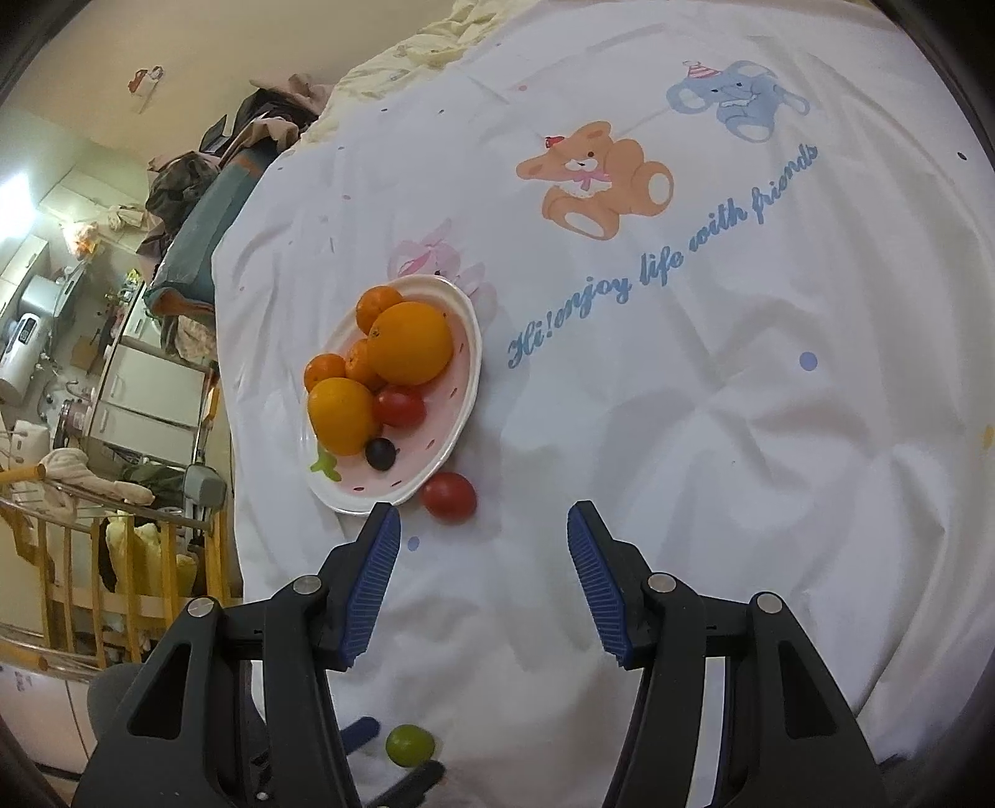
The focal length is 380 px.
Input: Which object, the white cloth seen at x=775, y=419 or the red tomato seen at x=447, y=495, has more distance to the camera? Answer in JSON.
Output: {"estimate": "red tomato"}
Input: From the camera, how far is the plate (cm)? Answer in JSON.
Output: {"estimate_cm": 27.3}
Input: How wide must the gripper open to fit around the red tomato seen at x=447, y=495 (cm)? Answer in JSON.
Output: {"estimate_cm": 3.3}
